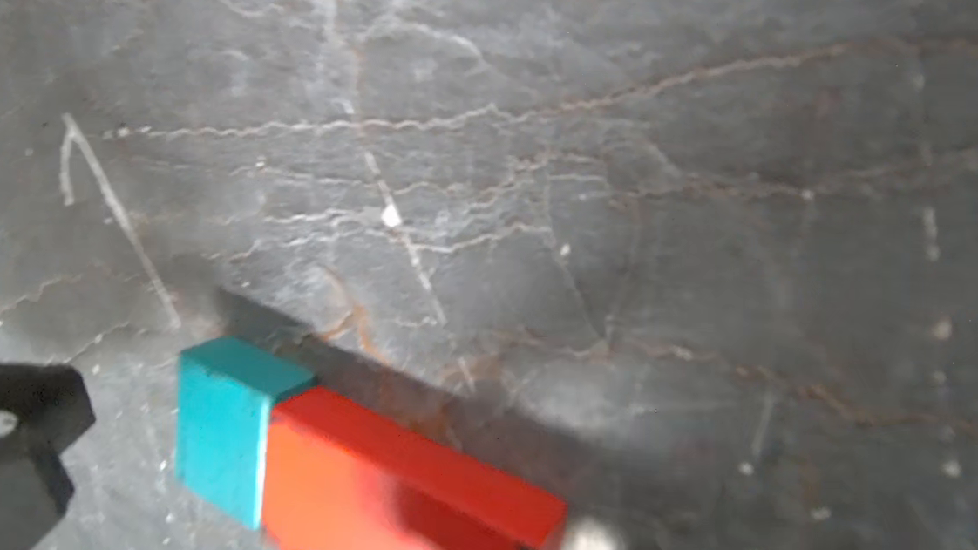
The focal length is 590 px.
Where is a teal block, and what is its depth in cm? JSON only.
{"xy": [233, 382], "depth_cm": 12.5}
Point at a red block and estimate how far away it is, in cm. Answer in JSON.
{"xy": [431, 534], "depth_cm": 10.2}
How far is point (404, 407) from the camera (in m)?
0.120
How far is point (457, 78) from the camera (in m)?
0.105
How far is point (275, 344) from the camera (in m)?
0.137
